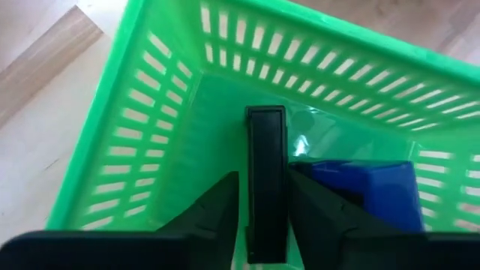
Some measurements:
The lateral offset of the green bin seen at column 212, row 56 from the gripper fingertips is 2.5 centimetres to the left.
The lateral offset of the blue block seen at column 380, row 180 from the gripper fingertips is 3.3 centimetres to the right.
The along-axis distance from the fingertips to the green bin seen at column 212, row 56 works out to 2.7 centimetres.
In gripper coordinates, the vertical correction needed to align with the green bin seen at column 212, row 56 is 5.2 centimetres up.
